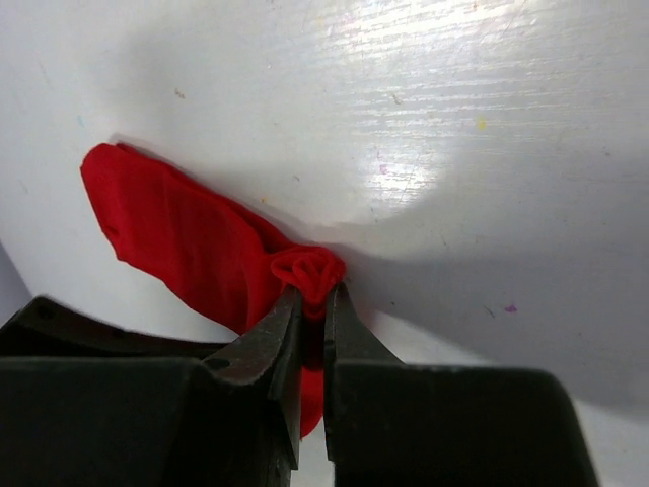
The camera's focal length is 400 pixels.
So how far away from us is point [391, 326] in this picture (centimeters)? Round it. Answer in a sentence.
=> The z-distance from the camera to point [391, 326] is 15 cm.
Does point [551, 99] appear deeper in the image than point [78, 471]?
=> yes
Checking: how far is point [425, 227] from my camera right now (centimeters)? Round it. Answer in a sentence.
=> The distance from the camera to point [425, 227] is 12 cm.
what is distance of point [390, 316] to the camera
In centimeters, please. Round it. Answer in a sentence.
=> The camera depth at point [390, 316] is 14 cm.
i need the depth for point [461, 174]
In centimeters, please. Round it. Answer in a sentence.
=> The distance from the camera to point [461, 174] is 11 cm.
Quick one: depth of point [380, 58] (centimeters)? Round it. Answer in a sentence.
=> From the lens, point [380, 58] is about 10 cm away.
